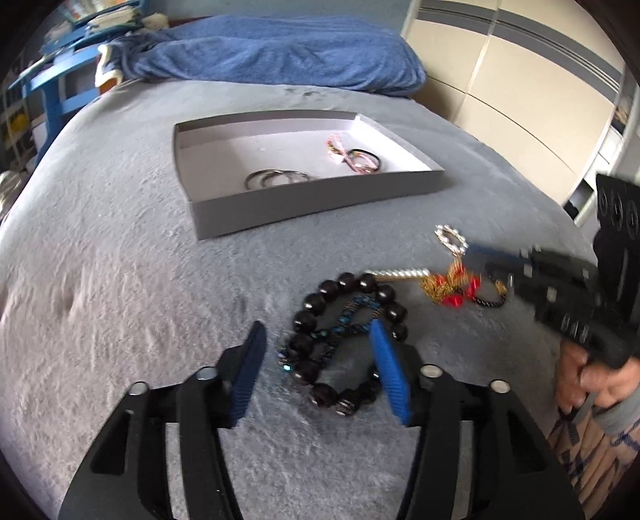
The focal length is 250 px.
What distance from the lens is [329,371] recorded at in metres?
0.127

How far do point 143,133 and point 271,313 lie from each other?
37.1 centimetres

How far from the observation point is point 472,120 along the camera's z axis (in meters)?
1.130

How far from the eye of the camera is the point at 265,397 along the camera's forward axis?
0.362 feet

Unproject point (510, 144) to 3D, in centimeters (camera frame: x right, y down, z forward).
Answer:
(106.7, -67.6, 94.8)

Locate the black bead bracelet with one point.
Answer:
(352, 340)

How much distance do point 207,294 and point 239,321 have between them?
2.8cm

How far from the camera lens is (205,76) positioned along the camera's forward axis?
61.8cm

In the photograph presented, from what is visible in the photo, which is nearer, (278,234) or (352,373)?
(352,373)

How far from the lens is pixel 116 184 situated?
189 millimetres

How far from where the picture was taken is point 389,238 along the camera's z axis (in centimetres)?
21.1

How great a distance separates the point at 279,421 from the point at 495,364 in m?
0.159

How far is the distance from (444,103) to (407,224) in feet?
5.486

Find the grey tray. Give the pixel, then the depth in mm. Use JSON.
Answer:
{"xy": [312, 200], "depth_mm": 195}

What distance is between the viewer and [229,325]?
0.133 meters

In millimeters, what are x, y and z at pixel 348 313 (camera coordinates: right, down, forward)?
(17, 30, 152)

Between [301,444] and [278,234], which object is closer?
[301,444]

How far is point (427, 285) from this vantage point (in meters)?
0.178

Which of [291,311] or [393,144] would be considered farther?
[393,144]
